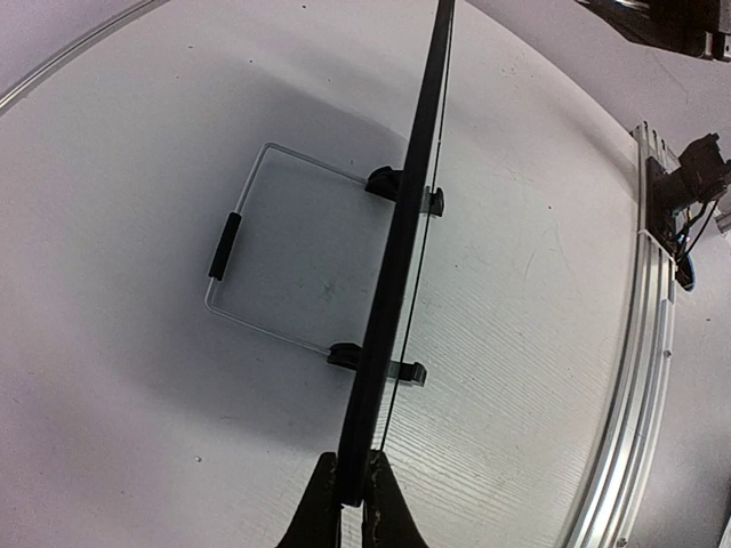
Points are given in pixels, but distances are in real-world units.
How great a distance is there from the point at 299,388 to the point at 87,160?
26.8 cm

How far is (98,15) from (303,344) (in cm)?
47.1

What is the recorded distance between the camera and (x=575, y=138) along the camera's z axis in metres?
0.499

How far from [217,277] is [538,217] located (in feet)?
1.119

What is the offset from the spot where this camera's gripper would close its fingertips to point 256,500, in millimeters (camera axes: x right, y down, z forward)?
(-69, 109, 135)

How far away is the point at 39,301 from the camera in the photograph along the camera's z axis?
0.228 metres

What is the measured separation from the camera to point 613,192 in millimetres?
484

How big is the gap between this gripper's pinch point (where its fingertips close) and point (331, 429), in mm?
182

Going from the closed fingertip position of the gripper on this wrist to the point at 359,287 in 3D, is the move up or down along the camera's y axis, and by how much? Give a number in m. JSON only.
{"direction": "up", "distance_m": 0.036}

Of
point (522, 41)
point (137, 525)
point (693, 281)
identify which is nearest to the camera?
point (137, 525)

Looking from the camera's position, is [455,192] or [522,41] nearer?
[455,192]

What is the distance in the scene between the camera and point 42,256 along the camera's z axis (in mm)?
240

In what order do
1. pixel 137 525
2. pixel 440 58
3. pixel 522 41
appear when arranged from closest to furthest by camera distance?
1. pixel 440 58
2. pixel 137 525
3. pixel 522 41

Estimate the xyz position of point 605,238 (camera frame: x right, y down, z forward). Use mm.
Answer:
(328, -38, 437)

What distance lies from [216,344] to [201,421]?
5.7 cm

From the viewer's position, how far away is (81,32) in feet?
1.082

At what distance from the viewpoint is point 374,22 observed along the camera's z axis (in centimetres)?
45.7

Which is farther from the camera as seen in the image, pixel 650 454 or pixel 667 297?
pixel 667 297

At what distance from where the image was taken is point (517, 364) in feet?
1.075

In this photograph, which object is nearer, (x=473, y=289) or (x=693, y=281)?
(x=473, y=289)

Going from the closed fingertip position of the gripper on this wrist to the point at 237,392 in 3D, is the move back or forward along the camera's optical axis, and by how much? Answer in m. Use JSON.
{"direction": "forward", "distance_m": 0.160}

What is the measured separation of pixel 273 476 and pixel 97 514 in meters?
0.134

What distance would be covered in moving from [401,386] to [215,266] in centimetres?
16.7

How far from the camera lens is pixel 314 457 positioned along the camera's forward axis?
25.2 centimetres

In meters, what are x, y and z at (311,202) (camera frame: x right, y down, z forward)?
(-0.038, -0.054, 0.325)

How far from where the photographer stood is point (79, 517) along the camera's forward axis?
18.4cm

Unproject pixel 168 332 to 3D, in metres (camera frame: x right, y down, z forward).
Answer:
(-0.134, 0.047, 0.254)
